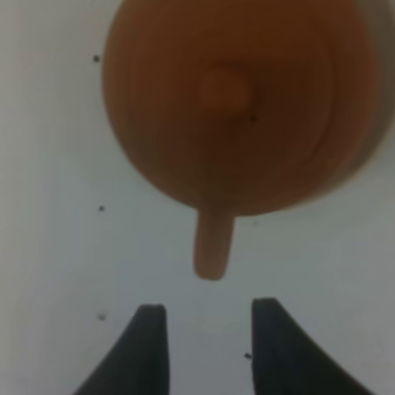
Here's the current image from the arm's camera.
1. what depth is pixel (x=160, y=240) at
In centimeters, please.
Approximately 23.0 centimeters
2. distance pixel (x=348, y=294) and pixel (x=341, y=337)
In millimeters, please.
Approximately 21 millimeters
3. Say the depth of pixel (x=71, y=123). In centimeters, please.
Approximately 22.5 centimeters
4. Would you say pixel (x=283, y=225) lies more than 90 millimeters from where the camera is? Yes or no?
Yes
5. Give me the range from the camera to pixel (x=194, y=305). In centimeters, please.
Approximately 23.4 centimeters
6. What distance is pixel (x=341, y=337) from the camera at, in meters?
Approximately 0.221 meters
